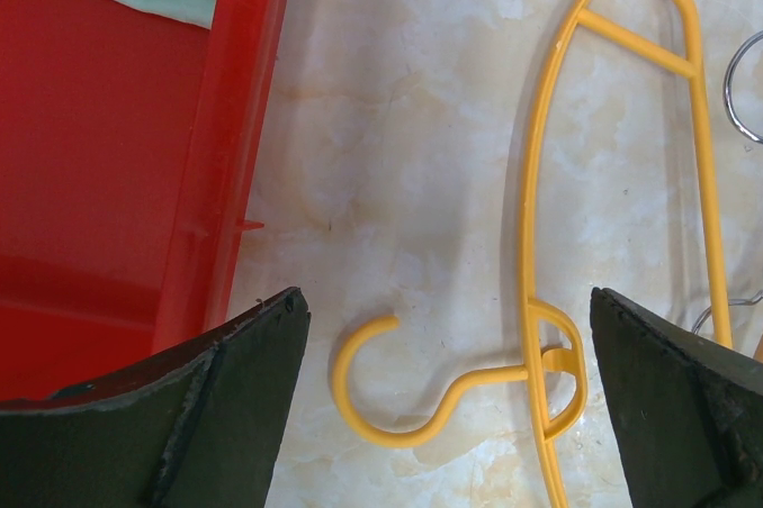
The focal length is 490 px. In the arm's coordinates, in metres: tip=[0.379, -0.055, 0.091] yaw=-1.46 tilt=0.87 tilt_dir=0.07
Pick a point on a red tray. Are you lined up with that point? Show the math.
Red tray: at (116, 94)
Spot straight below the gripper: (440, 280)
Error right in the image ≈ -0.139 m
Error up in the image ≈ 0.080 m
Image right, in the arm's axes = (cos(yaw), sin(yaw)) = (cos(-1.46), sin(-1.46)) = (0.111, -0.994)
Image up, in the arm's axes = (-sin(yaw), cos(yaw)) = (0.994, 0.111)
Move = error right × image right + error up × image up = -0.139 × (0.111, -0.994) + 0.080 × (0.994, 0.111) = (0.064, 0.147) m
Goal = tip + move = (0.379, -0.055) + (0.064, 0.147) = (0.443, 0.092) m
Distance to move = √(0.064² + 0.147²) = 0.160 m
Lined up (within 0.02 m)? 0.160 ≥ 0.02, so no
